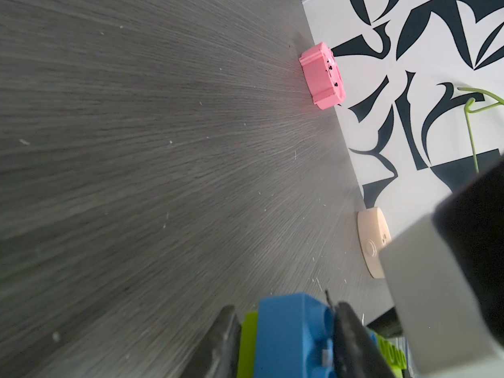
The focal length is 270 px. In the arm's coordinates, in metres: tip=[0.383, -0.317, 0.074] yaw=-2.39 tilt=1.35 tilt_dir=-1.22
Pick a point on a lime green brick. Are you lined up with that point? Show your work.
Lime green brick: at (245, 361)
Spot straight below the gripper: (162, 334)
Offset right in the picture ≈ -0.012 m, ignoring height (the point only appears right of the landing spot because of the viewpoint)
Offset up in the picture ≈ -0.011 m
Picture right, in the arm's axes = (cos(yaw), sin(yaw)) = (cos(-2.39), sin(-2.39)) = (-0.731, -0.683)
Picture up, in the arm's axes = (-sin(yaw), cos(yaw)) = (0.683, -0.731)
Move = offset right * picture right + offset up * picture up = -0.012 * (-0.731, -0.683) + (-0.011) * (0.683, -0.731) = (0.001, 0.016) m
Target = tip + move = (0.383, -0.317) + (0.001, 0.016) = (0.384, -0.301) m
Distance to move = sqrt(0.001^2 + 0.016^2) = 0.016 m
Lined up (within 0.02 m)? 0.016 < 0.02, so yes
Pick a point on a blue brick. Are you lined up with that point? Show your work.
Blue brick: at (288, 370)
Spot straight below the gripper: (162, 334)
Offset right in the picture ≈ -0.014 m, ignoring height (the point only appears right of the landing spot because of the viewpoint)
Offset up in the picture ≈ -0.015 m
Picture right, in the arm's axes = (cos(yaw), sin(yaw)) = (cos(-2.39), sin(-2.39)) = (-0.731, -0.683)
Picture up, in the arm's axes = (-sin(yaw), cos(yaw)) = (0.683, -0.731)
Move = offset right * picture right + offset up * picture up = -0.014 * (-0.731, -0.683) + (-0.015) * (0.683, -0.731) = (0.000, 0.021) m
Target = tip + move = (0.383, -0.317) + (0.000, 0.021) = (0.383, -0.296) m
Distance to move = sqrt(0.000^2 + 0.021^2) = 0.021 m
Lined up (within 0.02 m)? 0.021 >= 0.02, so no
